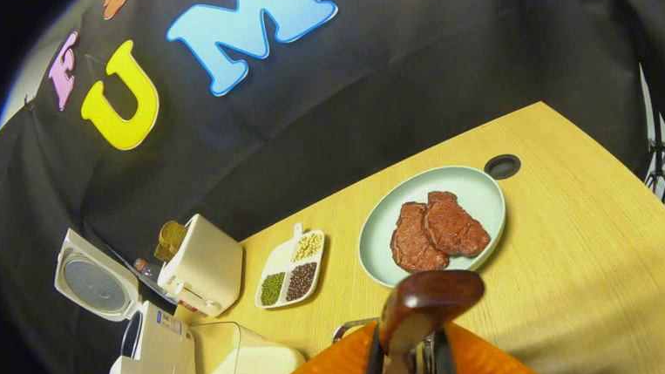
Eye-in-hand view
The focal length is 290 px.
distance from camera to the table at 609,298? Answer: The estimated depth of the table at 609,298 from the camera is 12.3 centimetres.
How far back from the lens is the wooden spoon at 429,296? Answer: Measured from the camera, the wooden spoon at 429,296 is 7.0 centimetres away.
camera-to-plate at 374,237 minus camera-to-surface at 437,282? Answer: Seen from the camera, the plate at 374,237 lies further off than the surface at 437,282 by about 29.6 centimetres.
Could you estimate how far the surface at 543,246 is from the camera? Answer: As far as I can tell, the surface at 543,246 is 20.7 centimetres from the camera.
Which is further off, the surface at 376,67 or the surface at 557,214? Answer: Of the pair the surface at 376,67 and the surface at 557,214, the one farther out is the surface at 376,67.
Tell which is farther away: the surface at 219,257 or the surface at 466,256. Answer: Of the surface at 219,257 and the surface at 466,256, the one with the larger depth is the surface at 219,257.
